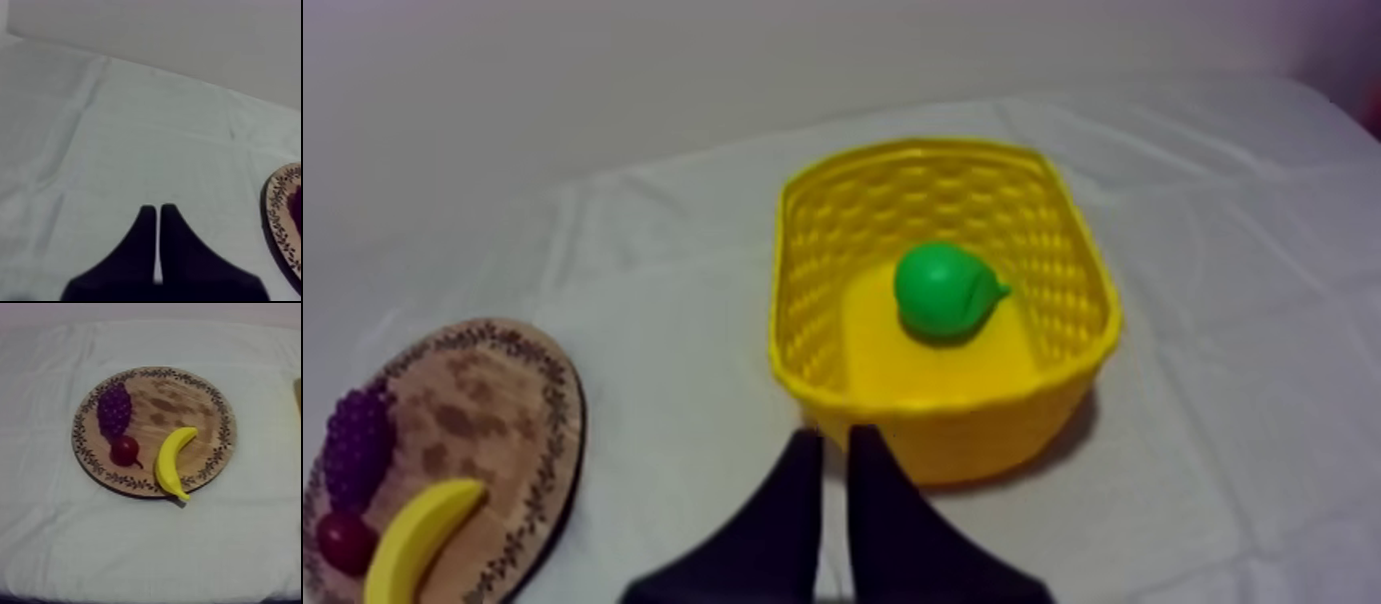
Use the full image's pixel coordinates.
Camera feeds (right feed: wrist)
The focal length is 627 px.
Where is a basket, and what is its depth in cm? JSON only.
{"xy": [832, 241], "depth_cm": 44.0}
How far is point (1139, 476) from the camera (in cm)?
34.0
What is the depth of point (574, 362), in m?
0.452
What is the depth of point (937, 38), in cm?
61.8
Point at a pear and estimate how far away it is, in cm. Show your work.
Position in the image: (945, 290)
Opposite edges: (901, 262), (981, 324)
Span in the image = √((981 − 901)² + (324 − 262)²) = 101 px
True span ≈ 7.1 cm
Distance = focal length × true span / span in the image = 627 × 7.1 / 101 = 44.1 cm
